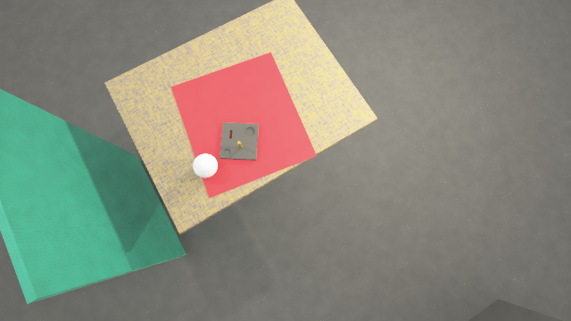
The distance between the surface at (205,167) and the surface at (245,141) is 15.6 centimeters.
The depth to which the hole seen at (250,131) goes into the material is 0.6 centimeters.
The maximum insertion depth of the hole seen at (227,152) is 0.4 centimeters.
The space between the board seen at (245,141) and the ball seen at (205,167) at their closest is 1.6 centimeters.
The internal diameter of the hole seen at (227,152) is 2.2 centimeters.
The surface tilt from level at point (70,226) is 90 deg.
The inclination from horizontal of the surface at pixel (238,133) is 0 deg.
